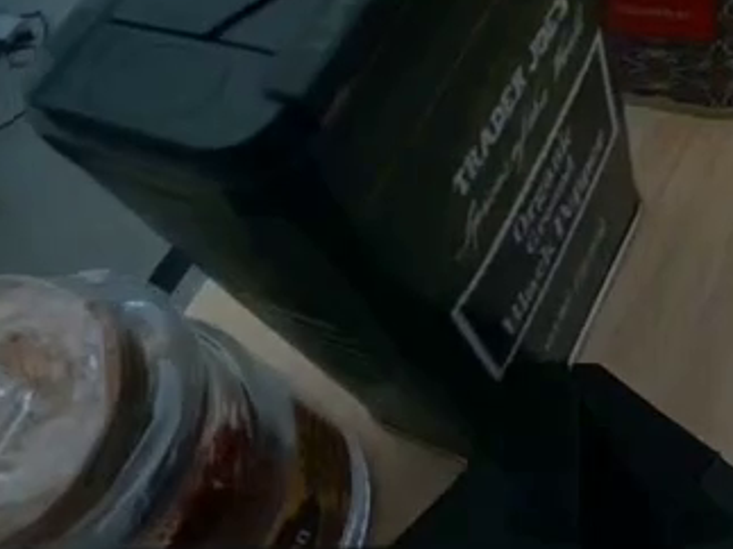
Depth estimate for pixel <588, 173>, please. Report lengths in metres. 0.102 metres.
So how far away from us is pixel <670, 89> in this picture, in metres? 0.130 metres.
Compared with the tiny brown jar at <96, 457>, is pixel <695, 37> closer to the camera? No.
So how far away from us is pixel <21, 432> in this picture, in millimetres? 77 millimetres.
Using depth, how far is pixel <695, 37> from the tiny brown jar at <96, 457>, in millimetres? 108 millimetres.
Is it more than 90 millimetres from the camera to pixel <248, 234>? No.
